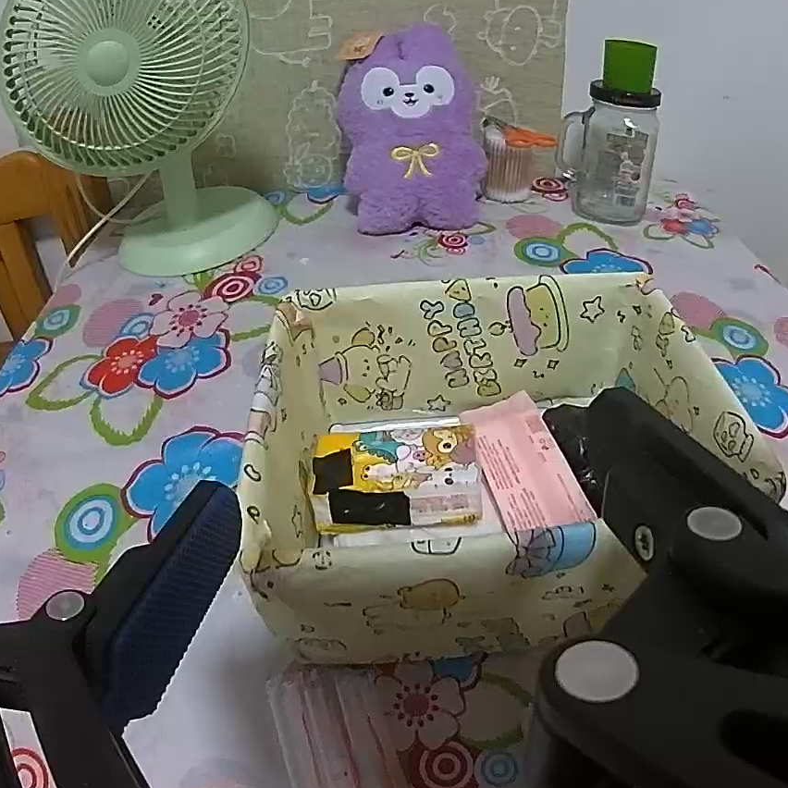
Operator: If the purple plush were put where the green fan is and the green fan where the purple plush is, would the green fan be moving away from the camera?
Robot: yes
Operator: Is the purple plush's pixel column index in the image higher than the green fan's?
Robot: yes
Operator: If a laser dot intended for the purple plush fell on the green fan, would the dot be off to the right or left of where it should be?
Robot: left
